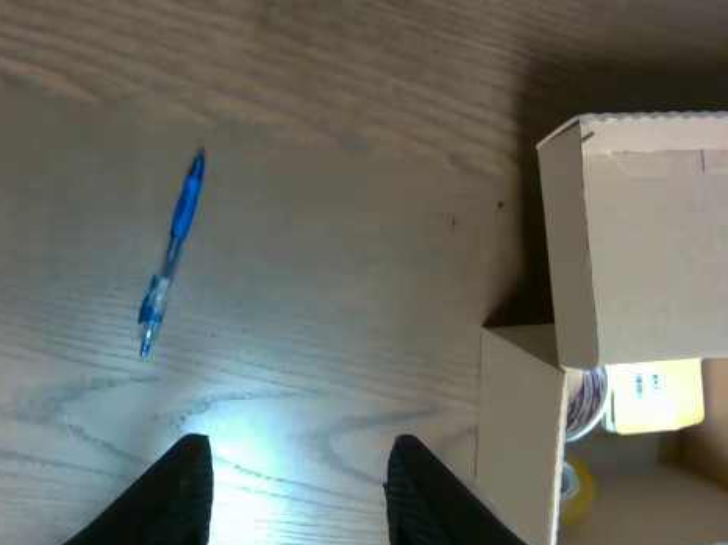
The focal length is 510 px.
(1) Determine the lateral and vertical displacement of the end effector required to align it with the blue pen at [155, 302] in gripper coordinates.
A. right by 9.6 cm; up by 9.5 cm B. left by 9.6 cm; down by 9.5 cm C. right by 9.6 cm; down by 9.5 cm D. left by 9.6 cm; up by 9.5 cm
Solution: B.
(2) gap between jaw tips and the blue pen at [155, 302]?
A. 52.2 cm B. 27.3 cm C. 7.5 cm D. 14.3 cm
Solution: B.
